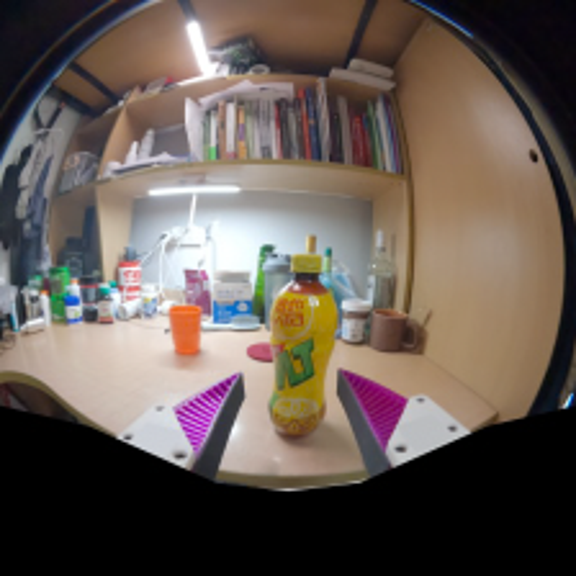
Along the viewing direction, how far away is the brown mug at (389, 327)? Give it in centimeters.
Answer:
48.9
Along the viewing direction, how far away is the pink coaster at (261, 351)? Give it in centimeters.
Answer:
47.8
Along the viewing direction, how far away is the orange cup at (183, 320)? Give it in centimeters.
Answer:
41.0
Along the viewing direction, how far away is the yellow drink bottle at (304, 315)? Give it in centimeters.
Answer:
19.6
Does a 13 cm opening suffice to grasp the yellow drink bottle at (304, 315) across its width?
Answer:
Yes.
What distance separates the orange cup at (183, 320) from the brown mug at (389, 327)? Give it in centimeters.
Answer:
45.5
